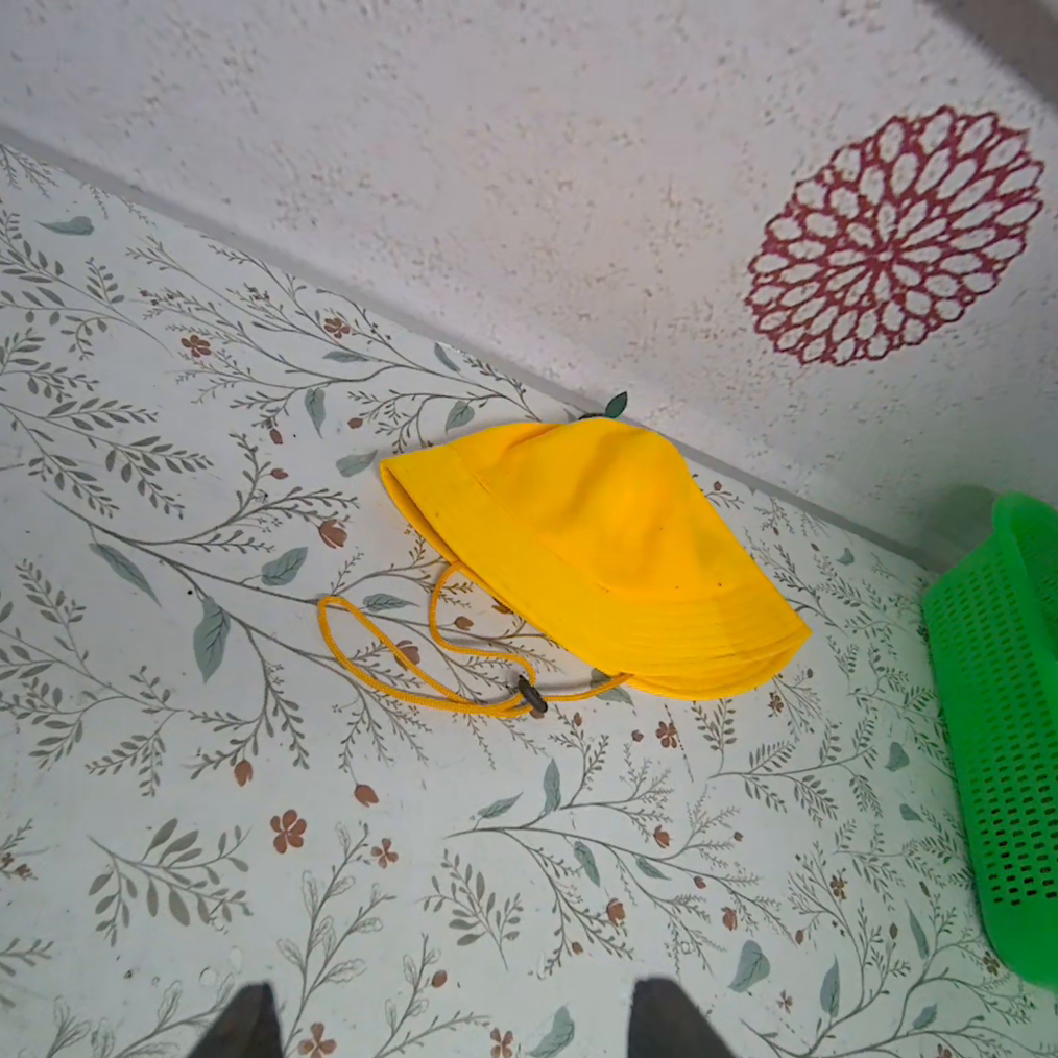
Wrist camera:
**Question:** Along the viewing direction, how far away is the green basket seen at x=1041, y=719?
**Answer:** approximately 0.468 m

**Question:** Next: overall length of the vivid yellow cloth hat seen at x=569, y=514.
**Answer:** approximately 0.277 m

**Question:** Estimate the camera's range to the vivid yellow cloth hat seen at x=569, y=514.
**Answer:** approximately 0.431 m

